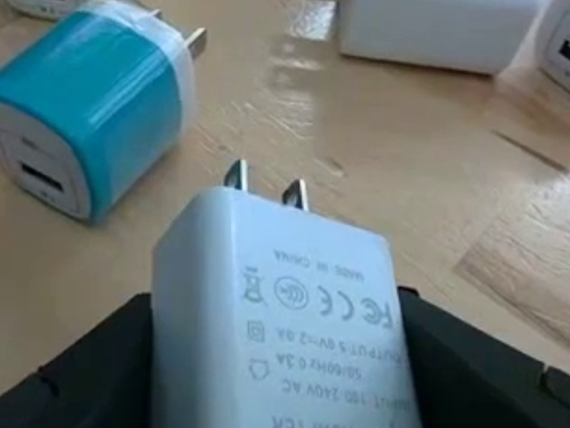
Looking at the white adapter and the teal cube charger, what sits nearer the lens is the white adapter.
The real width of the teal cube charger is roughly 45 millimetres.
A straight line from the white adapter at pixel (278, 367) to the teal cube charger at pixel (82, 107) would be 58 millimetres long.
